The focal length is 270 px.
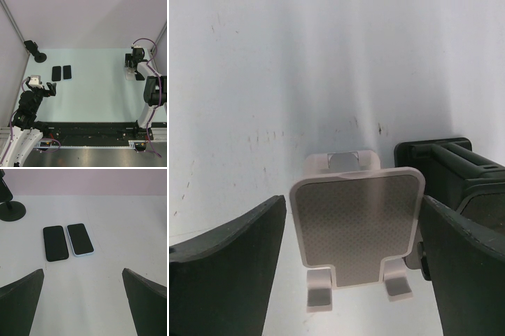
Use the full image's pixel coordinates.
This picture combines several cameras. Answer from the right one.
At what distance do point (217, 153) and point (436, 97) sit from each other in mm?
198

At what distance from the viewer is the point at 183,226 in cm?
23.9

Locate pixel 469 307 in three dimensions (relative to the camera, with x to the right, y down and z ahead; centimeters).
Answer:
(4.1, 4.3, 8.1)

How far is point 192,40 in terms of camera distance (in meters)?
0.232

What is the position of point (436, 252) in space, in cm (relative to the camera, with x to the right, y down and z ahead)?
(4.2, 3.6, 11.4)

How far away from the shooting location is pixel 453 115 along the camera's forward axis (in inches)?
9.64

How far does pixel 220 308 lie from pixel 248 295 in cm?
2.0

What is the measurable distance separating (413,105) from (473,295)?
0.192 metres

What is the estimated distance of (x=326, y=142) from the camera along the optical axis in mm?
241

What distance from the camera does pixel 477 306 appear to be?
76 millimetres

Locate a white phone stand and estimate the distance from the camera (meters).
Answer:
(357, 230), 0.146 meters

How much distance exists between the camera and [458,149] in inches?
7.88

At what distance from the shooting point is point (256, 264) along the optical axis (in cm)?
10.8

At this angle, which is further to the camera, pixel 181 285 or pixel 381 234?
pixel 381 234

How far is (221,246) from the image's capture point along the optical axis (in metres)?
0.083

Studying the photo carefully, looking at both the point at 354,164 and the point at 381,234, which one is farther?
the point at 354,164

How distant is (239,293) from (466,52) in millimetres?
260

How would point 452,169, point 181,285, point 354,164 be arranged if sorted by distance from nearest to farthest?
point 181,285
point 452,169
point 354,164
